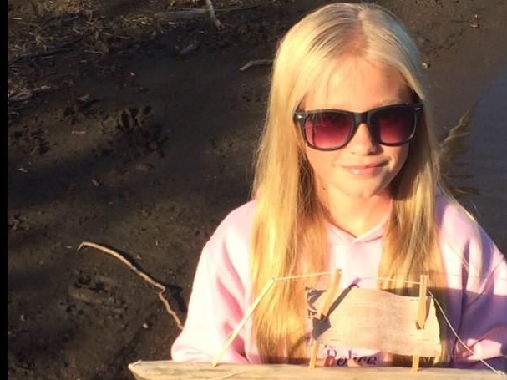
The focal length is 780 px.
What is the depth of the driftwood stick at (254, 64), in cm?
799.2
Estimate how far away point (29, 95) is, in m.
6.76
